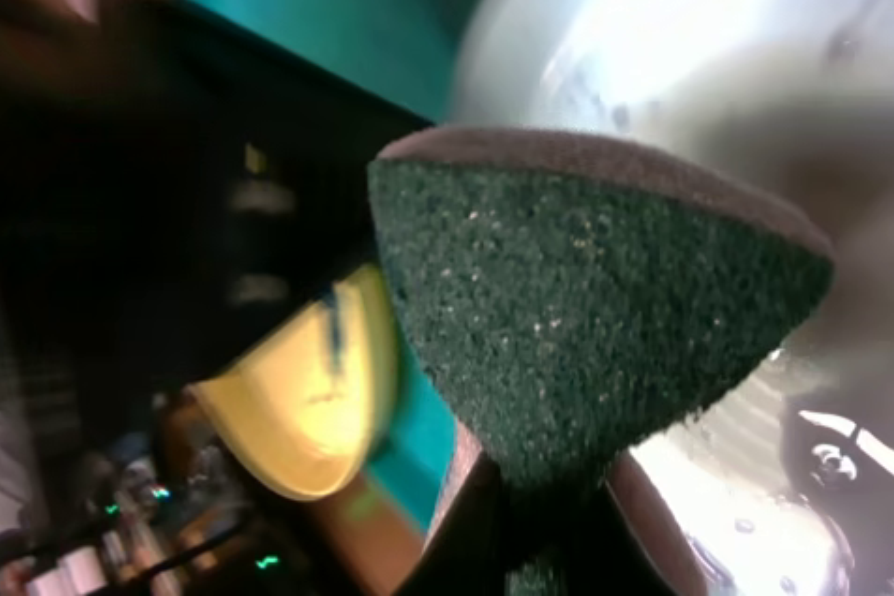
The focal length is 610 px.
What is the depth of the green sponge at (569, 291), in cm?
8.1
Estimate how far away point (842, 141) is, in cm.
10.4
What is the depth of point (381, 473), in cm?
26.9
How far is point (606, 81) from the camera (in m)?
0.133
